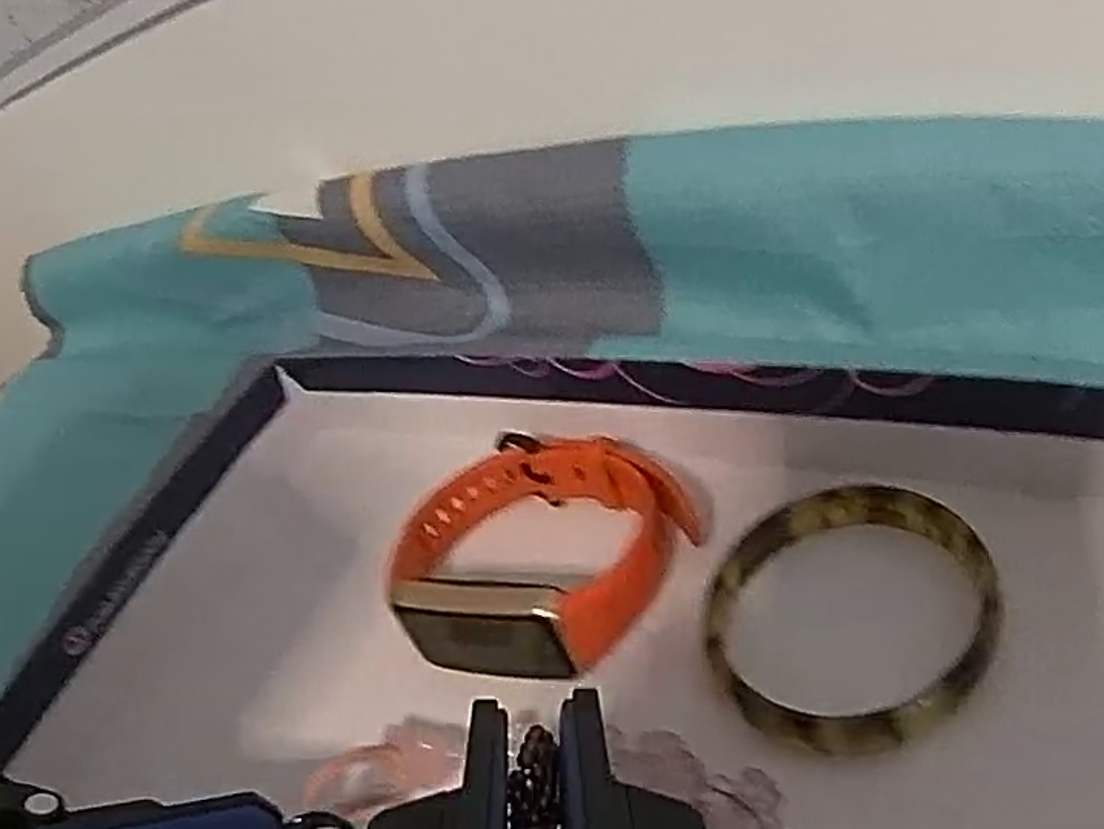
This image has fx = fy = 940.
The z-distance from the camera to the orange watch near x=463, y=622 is 20 centimeters.
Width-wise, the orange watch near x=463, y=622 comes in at 7 centimeters.
